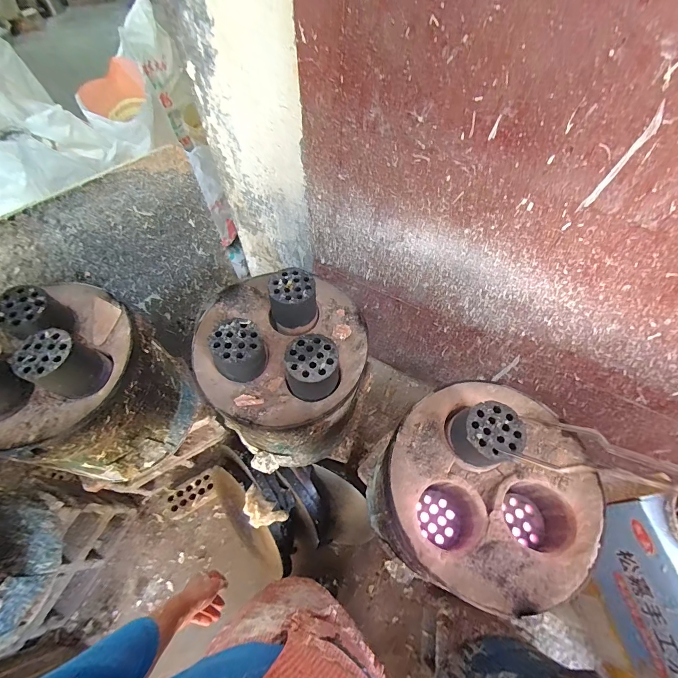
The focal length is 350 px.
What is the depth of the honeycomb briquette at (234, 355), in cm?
69.2
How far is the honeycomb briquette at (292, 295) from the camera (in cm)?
75.6
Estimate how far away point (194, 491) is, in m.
1.24
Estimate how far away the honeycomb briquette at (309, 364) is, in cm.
67.1
